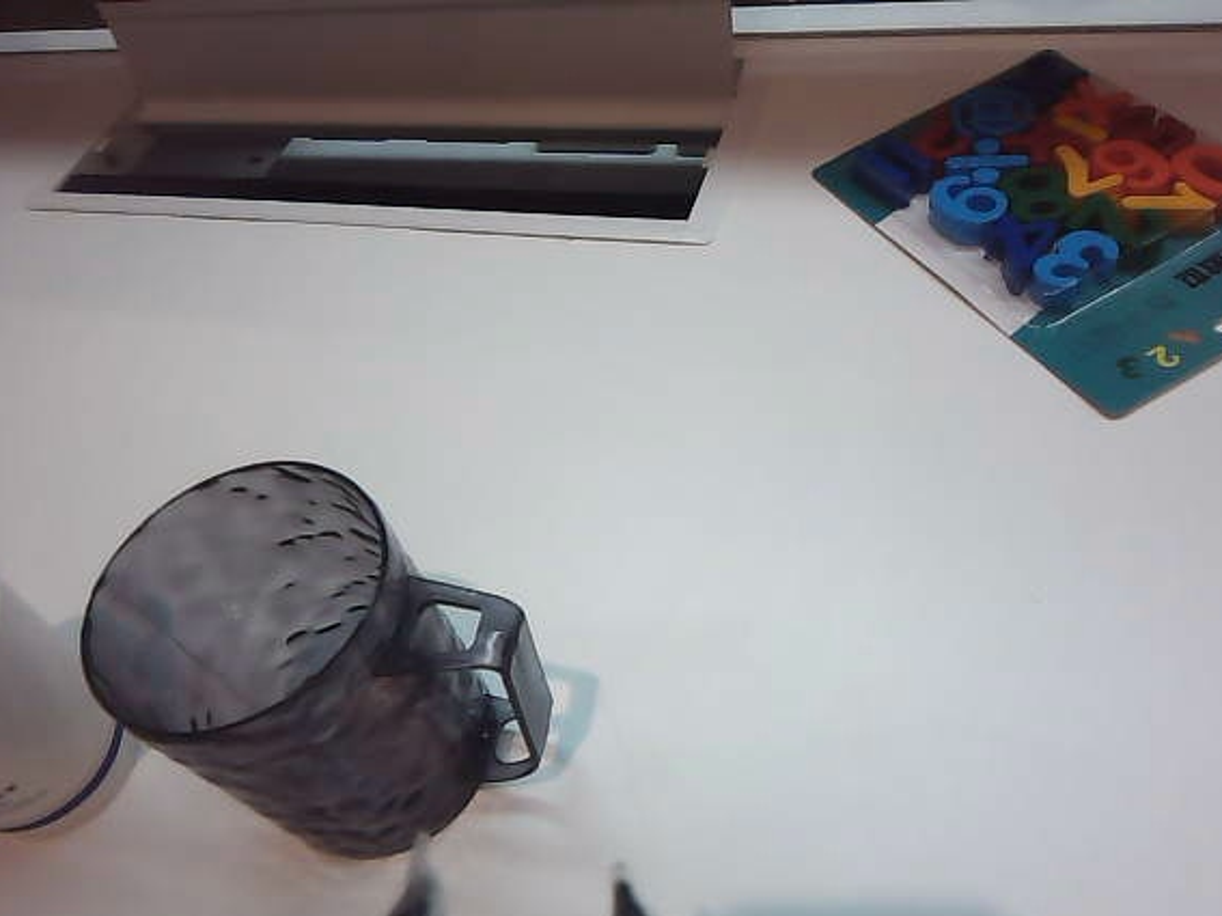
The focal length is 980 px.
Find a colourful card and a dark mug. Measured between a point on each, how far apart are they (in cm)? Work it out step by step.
Colourful card: pixel (1119, 238), depth ≈ 36.1 cm
Dark mug: pixel (266, 636), depth ≈ 29.8 cm
Difference in the image plane ≈ 32.3 cm
Depth difference = 36.1 - 29.8 = 6.3 cm
Total distance = sqrt(difference in the image plane^2 + depth difference^2) = sqrt(32.3^2 + 6.3^2) = 32.9 cm
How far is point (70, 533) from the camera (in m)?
0.394
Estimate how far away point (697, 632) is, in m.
0.314
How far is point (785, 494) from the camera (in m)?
0.338
